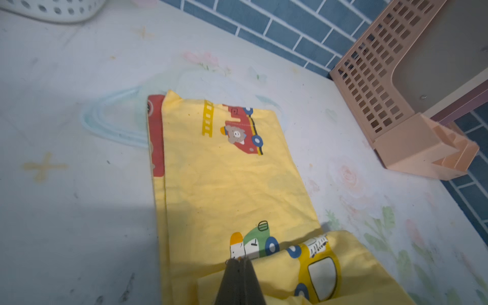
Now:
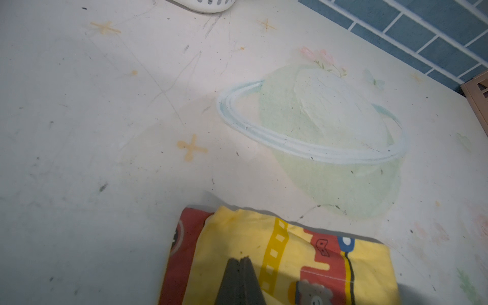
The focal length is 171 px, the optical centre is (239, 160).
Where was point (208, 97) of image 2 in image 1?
[67, 111]
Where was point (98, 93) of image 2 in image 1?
out of view
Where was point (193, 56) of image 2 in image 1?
[45, 70]
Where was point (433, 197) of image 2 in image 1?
[306, 159]
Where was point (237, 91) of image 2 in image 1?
[108, 100]
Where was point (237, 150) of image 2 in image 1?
[108, 159]
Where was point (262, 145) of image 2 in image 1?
[140, 148]
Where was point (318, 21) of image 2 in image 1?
[203, 27]
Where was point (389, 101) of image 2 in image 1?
[271, 91]
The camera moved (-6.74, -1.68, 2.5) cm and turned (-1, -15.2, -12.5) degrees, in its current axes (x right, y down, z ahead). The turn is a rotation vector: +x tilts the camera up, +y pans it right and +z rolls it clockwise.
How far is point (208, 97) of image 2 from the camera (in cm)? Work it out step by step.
Match in image 1: (67, 111)
Lens distortion: small
Corrected for the turn = (67, 111) rotated by (1, 15.2, 12.5) degrees = (151, 91)
Parallax in x = 151 − 208 = -57 px
Pixels from centre = 151 − 239 = -88 px
Depth = (focal length × move right − pixels from centre × move ahead) ÷ parallax = (171 × (-6.74) − (-88) × 2.5) ÷ (-57) = (-1152.54 − (-220)) ÷ (-57) = -932.54 ÷ (-57) = 16.4 cm
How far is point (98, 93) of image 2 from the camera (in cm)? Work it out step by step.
Match in image 1: out of view, so can't triangulate
Depth by eye ≈ 13.2 cm
